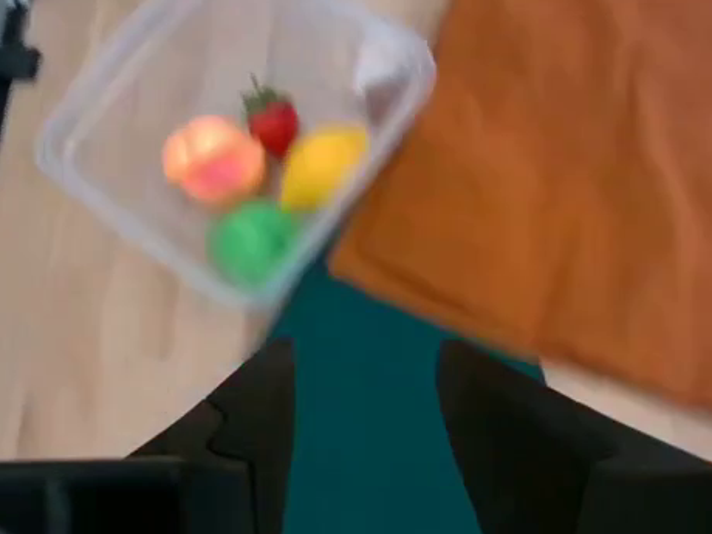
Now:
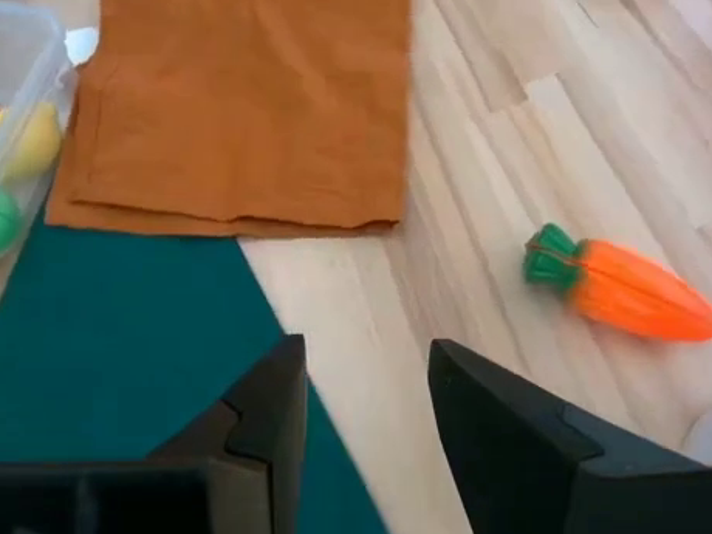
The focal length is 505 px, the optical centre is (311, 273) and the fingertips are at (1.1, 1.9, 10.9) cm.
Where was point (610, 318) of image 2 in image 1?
out of view
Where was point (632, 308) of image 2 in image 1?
out of view
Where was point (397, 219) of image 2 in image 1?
out of view
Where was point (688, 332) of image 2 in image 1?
out of view
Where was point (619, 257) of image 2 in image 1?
out of view
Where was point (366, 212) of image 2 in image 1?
[708, 387]
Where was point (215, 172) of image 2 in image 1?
[533, 272]
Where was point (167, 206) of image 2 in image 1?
[468, 298]
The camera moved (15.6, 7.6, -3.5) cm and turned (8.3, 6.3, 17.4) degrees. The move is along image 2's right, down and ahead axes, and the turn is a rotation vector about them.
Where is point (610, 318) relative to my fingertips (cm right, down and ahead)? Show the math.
Same point in image 1: out of view, so can't triangulate
Estimated depth ≈ 24.8 cm
Right of the camera = (x - centre x) * depth / focal length = (610 - 311) * 24.8 / 505 = 14.7 cm
Down from the camera = (y - centre y) * depth / focal length = (318 - 273) * 24.8 / 505 = 2.2 cm
From the fingertips = (right, down, depth) - fingertips = (14.7, 2.2, 24.8) - (1.1, 1.9, 10.9) = (13.6, 0.3, 13.9) cm
Between the fingers? no
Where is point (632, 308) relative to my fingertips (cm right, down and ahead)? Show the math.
Same point in image 1: out of view, so can't triangulate
Estimated depth ≈ 23.9 cm
Right of the camera = (x - centre x) * depth / focal length = (632 - 311) * 23.9 / 505 = 15.2 cm
Down from the camera = (y - centre y) * depth / focal length = (308 - 273) * 23.9 / 505 = 1.7 cm
From the fingertips = (right, down, depth) - fingertips = (15.2, 1.7, 23.9) - (1.1, 1.9, 10.9) = (14.1, -0.2, 13.0) cm
Between the fingers? no
